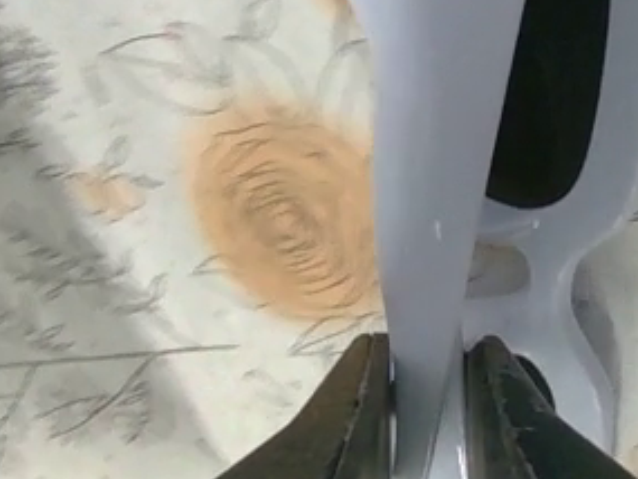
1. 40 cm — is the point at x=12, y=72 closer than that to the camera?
yes
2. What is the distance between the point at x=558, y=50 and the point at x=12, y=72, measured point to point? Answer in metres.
0.11 m
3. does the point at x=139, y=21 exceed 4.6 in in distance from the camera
yes
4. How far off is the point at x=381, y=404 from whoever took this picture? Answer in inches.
5 in
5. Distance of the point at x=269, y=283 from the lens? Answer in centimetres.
19 cm
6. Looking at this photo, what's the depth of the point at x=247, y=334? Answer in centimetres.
20 cm
